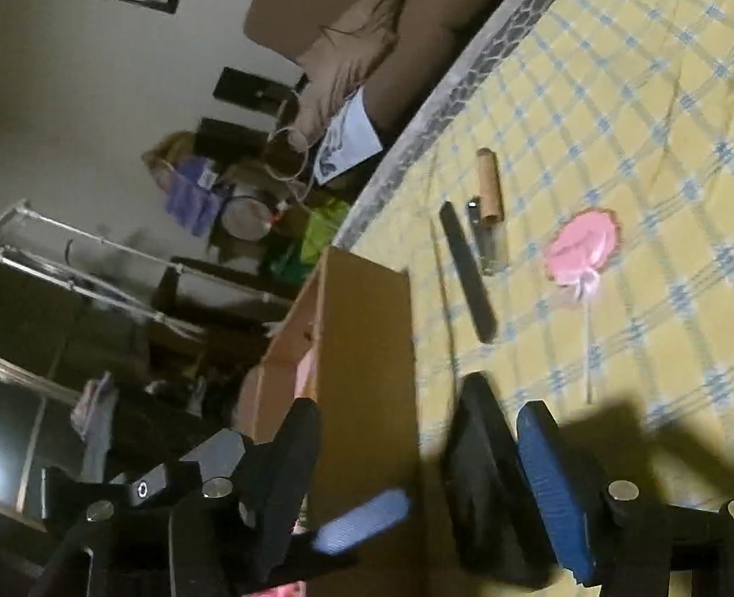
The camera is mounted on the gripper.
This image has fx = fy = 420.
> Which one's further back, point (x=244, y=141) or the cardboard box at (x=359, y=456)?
Point (x=244, y=141).
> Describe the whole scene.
A tilted view shows a bed-like surface covered in a yellow checked cloth, with a pink item on a stick, a dark flat strip and a few other small items on it. An open brown box stands beside them, and black gripper fingers with blue pads reach in from the bottom. The background is a dim, cluttered room with a metal rack, a pale wall and assorted belongings.
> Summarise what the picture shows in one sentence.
Black gripper fingers with blue pads are held over a yellow checked cloth with small items and an open brown box, in a cluttered room.
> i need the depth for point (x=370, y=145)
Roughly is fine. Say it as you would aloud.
One thousand seventy-two millimetres.
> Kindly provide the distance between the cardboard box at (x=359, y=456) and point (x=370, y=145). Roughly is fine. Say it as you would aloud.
Nine hundred forty millimetres.
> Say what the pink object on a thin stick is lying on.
It is lying on a yellow cloth with a blue and white checked pattern.
